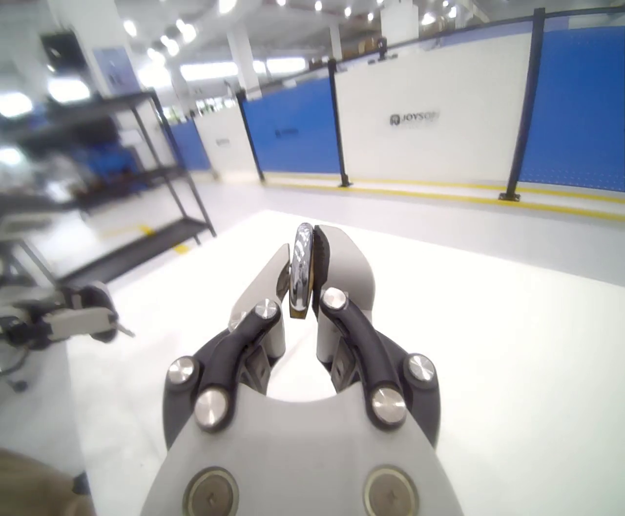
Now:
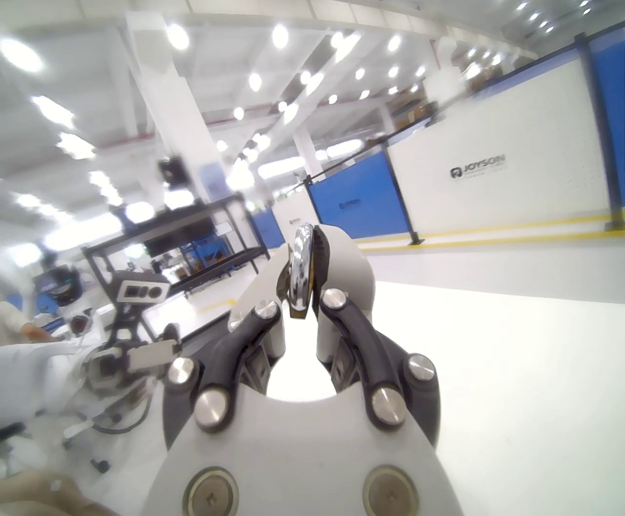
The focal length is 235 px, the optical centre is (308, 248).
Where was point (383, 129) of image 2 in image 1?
[330, 54]
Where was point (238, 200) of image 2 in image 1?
[150, 102]
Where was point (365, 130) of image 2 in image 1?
[312, 49]
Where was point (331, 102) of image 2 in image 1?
[279, 4]
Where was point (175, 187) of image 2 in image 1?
[63, 73]
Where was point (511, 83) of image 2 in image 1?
[460, 40]
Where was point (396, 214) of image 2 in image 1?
[331, 153]
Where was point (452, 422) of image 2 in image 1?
hidden
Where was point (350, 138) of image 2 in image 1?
[294, 54]
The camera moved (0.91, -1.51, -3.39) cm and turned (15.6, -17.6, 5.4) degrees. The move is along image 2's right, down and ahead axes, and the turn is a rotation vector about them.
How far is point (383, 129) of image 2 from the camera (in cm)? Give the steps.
Match in image 1: (330, 54)
Lens distortion: too large to triangulate
Depth ≈ 591.2 cm
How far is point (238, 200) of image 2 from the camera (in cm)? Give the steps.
Match in image 1: (150, 102)
Lens distortion: too large to triangulate
Depth ≈ 142.1 cm
